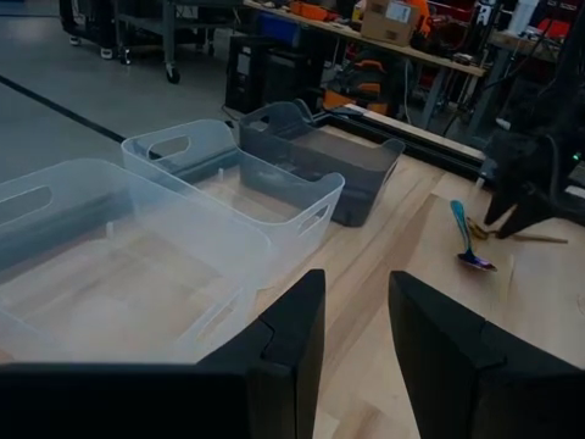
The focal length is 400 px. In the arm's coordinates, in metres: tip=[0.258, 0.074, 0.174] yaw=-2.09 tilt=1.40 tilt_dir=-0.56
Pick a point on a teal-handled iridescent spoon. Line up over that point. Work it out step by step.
Teal-handled iridescent spoon: at (467, 257)
Where the gripper would land: below the picture
Error right in the picture ≈ 0.198 m
Error up in the picture ≈ 0.298 m
Picture right, in the arm's axes = (cos(yaw), sin(yaw)) = (cos(-2.09), sin(-2.09)) = (-0.496, -0.868)
Picture up, in the arm's axes = (-sin(yaw), cos(yaw)) = (0.868, -0.496)
Move = error right × picture right + error up × picture up = 0.198 × (-0.496, -0.868) + 0.298 × (0.868, -0.496) = (0.160, -0.320) m
New position = tip + move = (0.258, 0.074) + (0.160, -0.320) = (0.418, -0.246) m
Length of the move = √(0.160² + (-0.320)²) = 0.358 m
Lined up before moving (within 0.02 m)? 0.358 ≥ 0.02, so no
